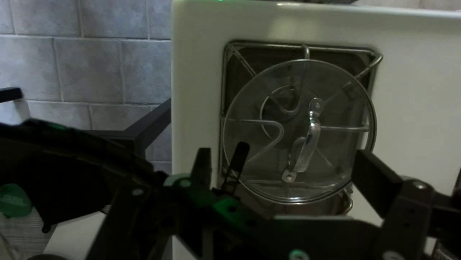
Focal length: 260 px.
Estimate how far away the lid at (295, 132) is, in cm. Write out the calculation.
Physical size ≈ 22.3 cm
Endpoints: (255, 193), (340, 68)
Size in pixels = √((340 − 255)² + (193 − 68)²) = 151 px
Depth = focal length × physical size / size in pixels = 260 × 22.3 / 151 = 38.4 cm
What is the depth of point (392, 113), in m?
0.396
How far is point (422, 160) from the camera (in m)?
0.419
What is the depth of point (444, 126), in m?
0.402
